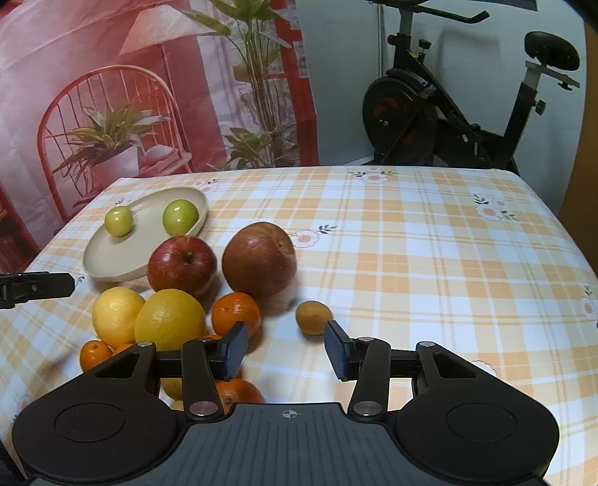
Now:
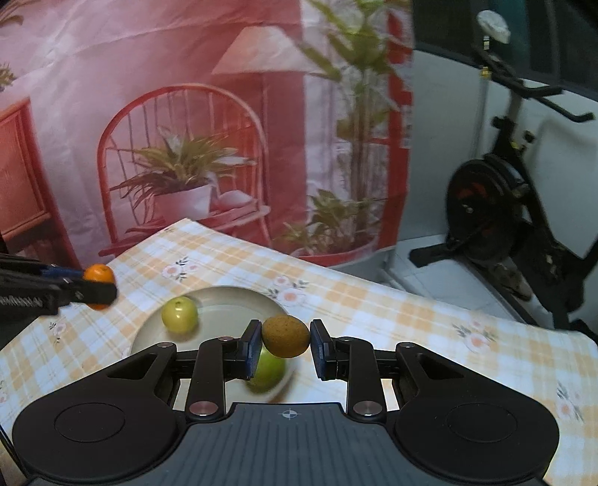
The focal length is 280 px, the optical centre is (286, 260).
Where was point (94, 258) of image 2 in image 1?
[50, 238]
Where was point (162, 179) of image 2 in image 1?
[94, 151]
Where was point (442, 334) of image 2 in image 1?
[338, 179]
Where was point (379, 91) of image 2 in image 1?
[267, 35]
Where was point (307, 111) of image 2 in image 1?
[205, 65]
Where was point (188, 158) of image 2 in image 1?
[112, 127]
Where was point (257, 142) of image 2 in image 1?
[168, 100]
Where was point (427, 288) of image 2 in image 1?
hidden
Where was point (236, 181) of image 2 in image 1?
[156, 137]
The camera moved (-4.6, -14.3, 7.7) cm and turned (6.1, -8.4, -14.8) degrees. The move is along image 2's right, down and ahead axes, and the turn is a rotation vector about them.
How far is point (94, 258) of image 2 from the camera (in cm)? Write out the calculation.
Match in image 1: (50, 238)
Lens distortion: too large to triangulate
Depth by eye ≈ 59.8 cm
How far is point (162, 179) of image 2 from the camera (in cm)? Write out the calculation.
Match in image 1: (94, 151)
Lens distortion: too large to triangulate
Depth by eye ≈ 58.5 cm
